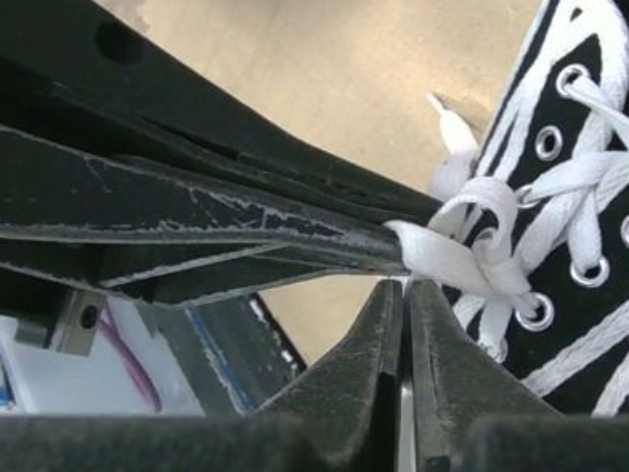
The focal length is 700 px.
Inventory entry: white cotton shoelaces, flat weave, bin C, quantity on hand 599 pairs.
- Taking depth into account, what's the distance between the knot at [475, 249] and the surface at [60, 7]? Round it.
- 4 inches
- camera distance: the surface at [624, 82] less than the surface at [499, 439]? Answer yes or no.
- no
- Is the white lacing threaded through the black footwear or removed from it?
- Threaded through it
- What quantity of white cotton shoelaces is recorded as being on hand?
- The recorded quantity on hand is 599 pairs.
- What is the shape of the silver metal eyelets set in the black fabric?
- The eyelets are round, like rings.
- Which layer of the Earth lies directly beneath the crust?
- The mantle
- Could you estimate how far the surface at [357, 423] is from the camera? Round it.
- 3 inches
- From the camera, how far is the knot at [475, 249]? Round it.
- 6 inches
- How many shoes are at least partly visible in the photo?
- One shoe is partly visible.
